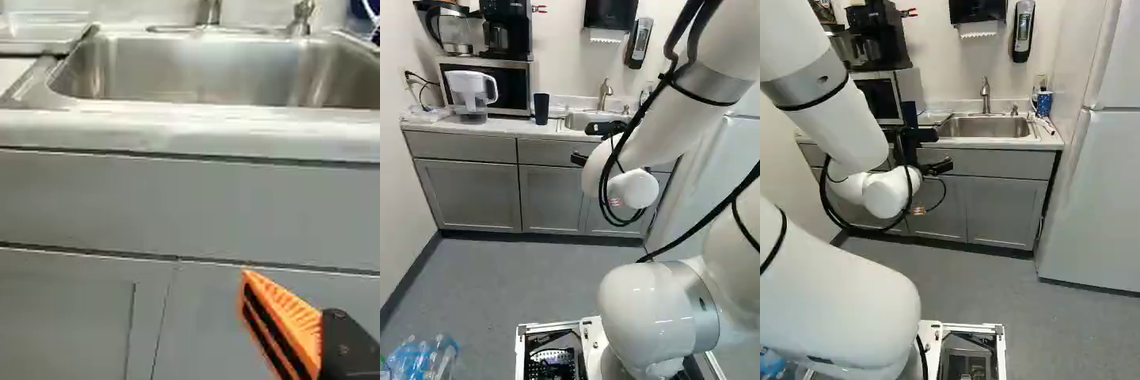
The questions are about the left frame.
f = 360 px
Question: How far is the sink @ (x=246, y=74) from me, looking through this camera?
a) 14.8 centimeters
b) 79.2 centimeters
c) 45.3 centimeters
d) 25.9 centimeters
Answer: b)

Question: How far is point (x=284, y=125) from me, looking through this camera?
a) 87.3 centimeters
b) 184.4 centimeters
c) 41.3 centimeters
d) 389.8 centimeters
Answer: c)

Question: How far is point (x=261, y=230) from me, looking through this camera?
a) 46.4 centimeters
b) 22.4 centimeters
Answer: a)

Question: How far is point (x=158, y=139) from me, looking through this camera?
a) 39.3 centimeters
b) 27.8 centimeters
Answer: a)

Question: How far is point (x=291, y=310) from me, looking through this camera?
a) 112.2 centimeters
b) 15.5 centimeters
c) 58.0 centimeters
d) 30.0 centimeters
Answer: b)

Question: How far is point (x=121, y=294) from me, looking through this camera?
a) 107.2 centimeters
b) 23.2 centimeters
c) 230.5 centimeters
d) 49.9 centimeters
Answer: d)

